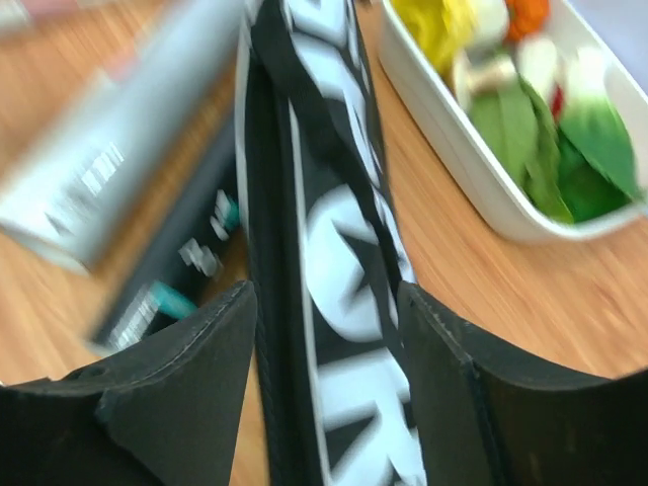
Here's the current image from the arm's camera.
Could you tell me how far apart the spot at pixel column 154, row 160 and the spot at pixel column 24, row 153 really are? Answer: 115 millimeters
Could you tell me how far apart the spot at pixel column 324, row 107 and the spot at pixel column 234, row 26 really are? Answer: 249 millimeters
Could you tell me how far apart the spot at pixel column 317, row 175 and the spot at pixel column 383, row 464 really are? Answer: 159 millimeters
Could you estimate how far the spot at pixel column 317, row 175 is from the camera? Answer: 245 millimeters
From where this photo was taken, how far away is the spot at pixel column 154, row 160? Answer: 368 millimeters
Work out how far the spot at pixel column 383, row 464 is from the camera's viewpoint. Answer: 228 millimeters
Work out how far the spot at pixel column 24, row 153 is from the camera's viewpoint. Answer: 375 millimeters
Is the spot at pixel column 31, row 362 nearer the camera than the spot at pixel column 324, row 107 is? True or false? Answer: false
